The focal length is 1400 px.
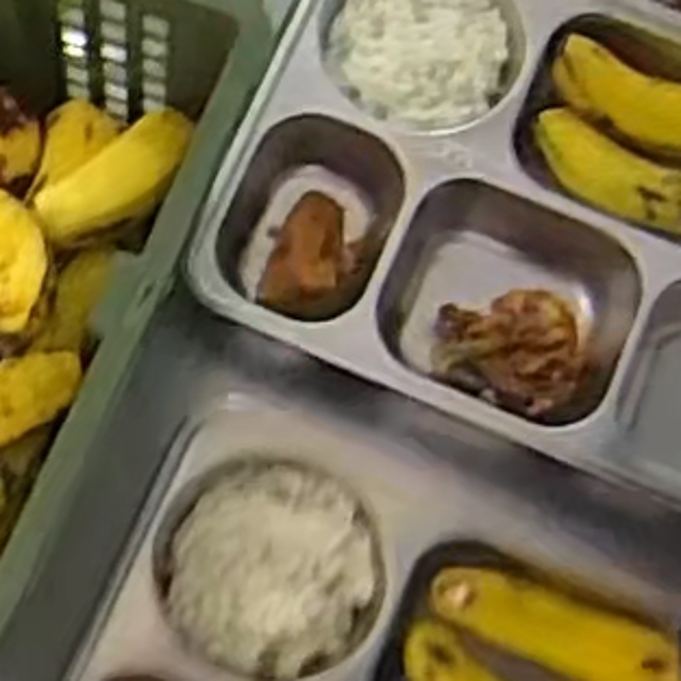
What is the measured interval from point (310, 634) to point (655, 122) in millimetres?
289

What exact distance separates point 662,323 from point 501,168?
0.11 meters

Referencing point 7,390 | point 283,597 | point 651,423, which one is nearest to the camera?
point 7,390

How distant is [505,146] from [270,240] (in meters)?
0.12

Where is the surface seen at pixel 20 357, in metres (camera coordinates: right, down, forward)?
(-0.107, 0.006, 0.462)

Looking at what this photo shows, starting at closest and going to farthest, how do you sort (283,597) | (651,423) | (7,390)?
1. (7,390)
2. (283,597)
3. (651,423)

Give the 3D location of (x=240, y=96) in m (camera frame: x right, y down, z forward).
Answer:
(-0.037, -0.090, 0.512)

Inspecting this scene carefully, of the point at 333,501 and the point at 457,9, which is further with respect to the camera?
the point at 457,9

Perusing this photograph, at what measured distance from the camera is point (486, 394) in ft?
2.08

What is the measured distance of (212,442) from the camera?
585mm

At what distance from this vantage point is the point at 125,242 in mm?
512

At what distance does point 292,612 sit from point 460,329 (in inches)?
5.89

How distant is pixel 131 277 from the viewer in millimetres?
474

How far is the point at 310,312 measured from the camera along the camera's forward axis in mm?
630

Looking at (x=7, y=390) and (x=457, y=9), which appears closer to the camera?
(x=7, y=390)

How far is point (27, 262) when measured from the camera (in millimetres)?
468

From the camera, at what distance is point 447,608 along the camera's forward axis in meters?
0.57

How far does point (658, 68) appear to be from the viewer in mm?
670

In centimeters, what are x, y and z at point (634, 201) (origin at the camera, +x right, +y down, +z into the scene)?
(13.5, -6.4, 65.3)

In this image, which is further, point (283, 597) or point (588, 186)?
point (588, 186)

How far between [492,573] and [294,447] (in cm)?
9.8

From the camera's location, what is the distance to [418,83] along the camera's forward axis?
0.65m

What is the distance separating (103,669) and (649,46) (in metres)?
0.38
